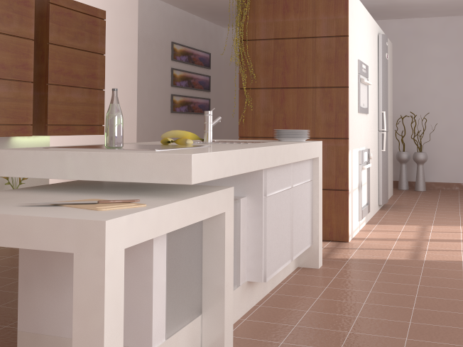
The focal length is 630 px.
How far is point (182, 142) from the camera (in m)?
2.95
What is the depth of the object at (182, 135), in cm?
299.2
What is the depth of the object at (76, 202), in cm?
193.0
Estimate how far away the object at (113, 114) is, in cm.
243.8
